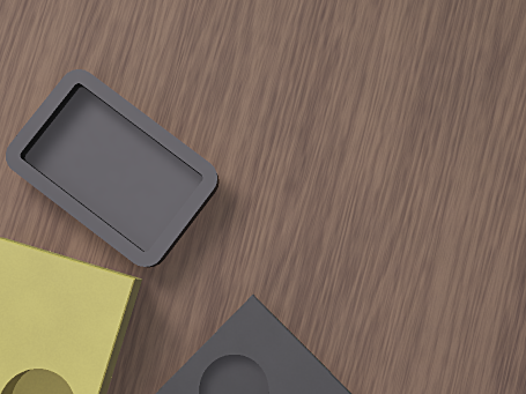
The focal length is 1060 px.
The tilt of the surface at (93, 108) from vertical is 90°.
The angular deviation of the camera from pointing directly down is 5°.
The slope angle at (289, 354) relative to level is 0°.
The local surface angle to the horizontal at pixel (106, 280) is 0°.
